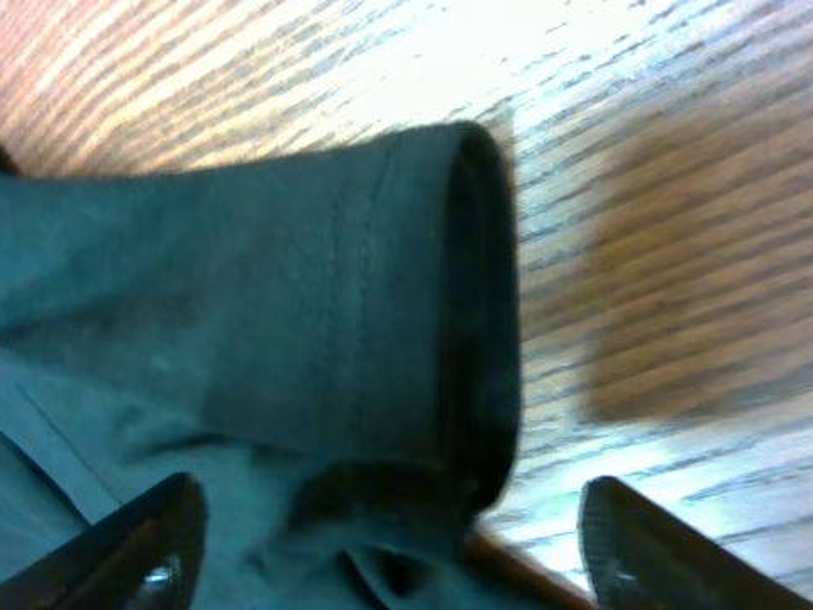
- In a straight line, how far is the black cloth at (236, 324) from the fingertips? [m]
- It's 0.052 meters.
